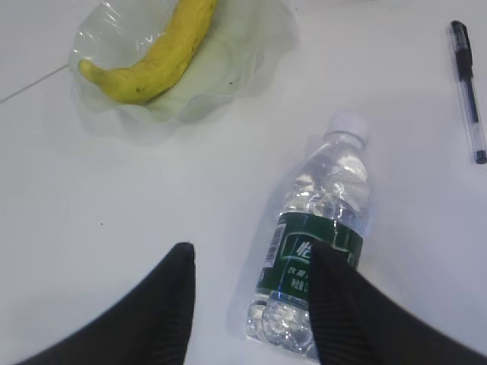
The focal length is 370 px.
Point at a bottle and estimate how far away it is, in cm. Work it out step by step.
Location: (325, 209)
Endpoints: (281, 347), (360, 118)
Apparent size = √((360 - 281)² + (347 - 118)²) = 242 px
Real size ≈ 17.4 cm
Distance = focal length × real size / apparent size = 370 × 17.4 / 242 = 26.6 cm
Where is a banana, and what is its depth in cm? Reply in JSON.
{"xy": [135, 84], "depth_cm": 35.6}
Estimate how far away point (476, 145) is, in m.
0.303
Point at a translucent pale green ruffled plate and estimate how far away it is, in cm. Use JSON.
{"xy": [253, 32], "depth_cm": 39.6}
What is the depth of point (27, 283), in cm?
33.5
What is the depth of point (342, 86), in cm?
35.8
